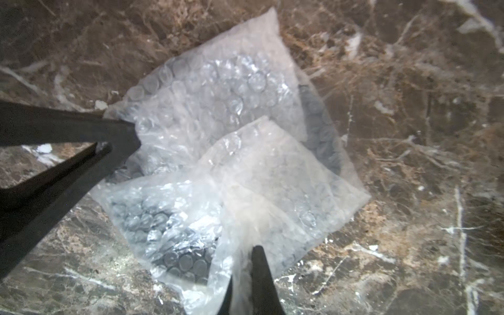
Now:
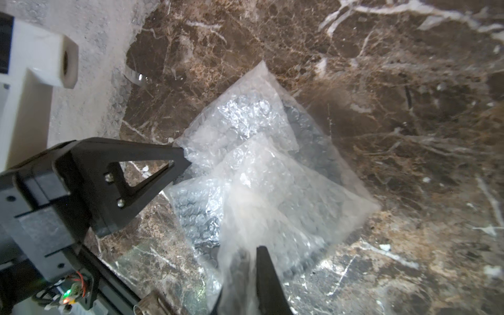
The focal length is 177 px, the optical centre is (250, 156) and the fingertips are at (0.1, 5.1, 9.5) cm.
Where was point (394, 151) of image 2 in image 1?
[403, 159]
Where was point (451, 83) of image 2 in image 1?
[465, 99]
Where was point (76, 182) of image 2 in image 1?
out of view
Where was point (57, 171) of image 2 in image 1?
out of view
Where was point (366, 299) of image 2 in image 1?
[347, 292]
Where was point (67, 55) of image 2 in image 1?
out of view
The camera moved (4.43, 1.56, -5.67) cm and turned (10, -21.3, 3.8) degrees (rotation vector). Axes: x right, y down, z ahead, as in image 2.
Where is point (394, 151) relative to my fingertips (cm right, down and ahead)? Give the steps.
Same point in image 1: (403, 159)
Lens distortion: small
Corrected for the turn = (403, 159) rotated by (-10, 21.3, -3.8) degrees = (592, 182)
Shift in x = 592 - 394 = 198 px
Pixels from centre = 592 - 250 = 342 px
Depth = (focal length * move right - pixels from centre * move ahead) / shift = (177 * 4.43 - 342 * (-5.67)) / 198 = (784.11 - (-1939.14)) / 198 = 2723.25 / 198 = 13.8 cm
Right of the camera = (x - centre x) * depth / focal length = (394 - 250) * 13.8 / 177 = 11.2 cm
Down from the camera = (y - centre y) * depth / focal length = (151 - 156) * 13.8 / 177 = -0.4 cm
From the fingertips = (right, down, depth) - fingertips = (11.2, -0.4, 13.8) - (0.1, 5.1, 9.5) = (11.1, -5.5, 4.3) cm
Between the fingers? no
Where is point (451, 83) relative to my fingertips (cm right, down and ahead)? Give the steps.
Same point in image 1: (465, 99)
Lens distortion: small
Corrected for the turn = (465, 99) rotated by (-10, 21.3, -3.8) degrees = (734, 66)
Shift in x = 734 - 451 = 283 px
Pixels from centre = 734 - 250 = 484 px
Depth = (focal length * move right - pixels from centre * move ahead) / shift = (177 * 4.43 - 484 * (-5.67)) / 283 = (784.11 - (-2744.28)) / 283 = 3528.39 / 283 = 12.5 cm
Right of the camera ~ 14.2 cm
Down from the camera ~ -4.7 cm
From the fingertips = (right, down, depth) - fingertips = (14.2, -4.7, 12.5) - (0.1, 5.1, 9.5) = (14.1, -9.8, 3.0) cm
Between the fingers? no
